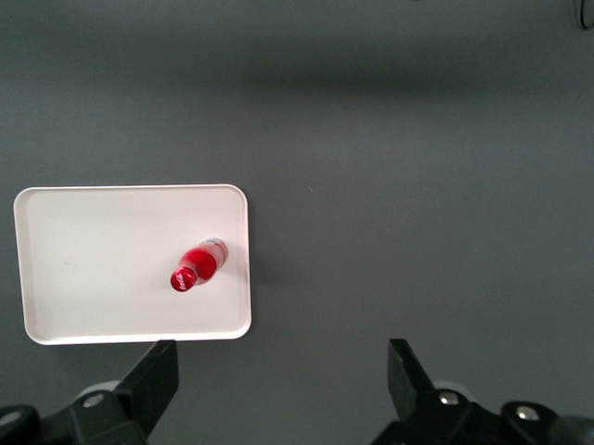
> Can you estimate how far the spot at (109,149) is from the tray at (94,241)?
157 millimeters.
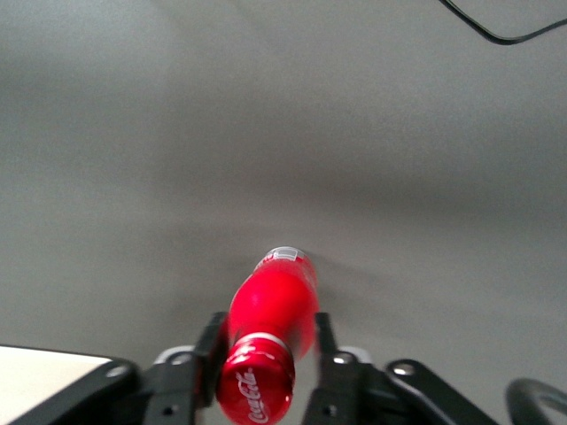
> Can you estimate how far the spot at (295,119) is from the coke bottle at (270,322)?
197 millimeters.
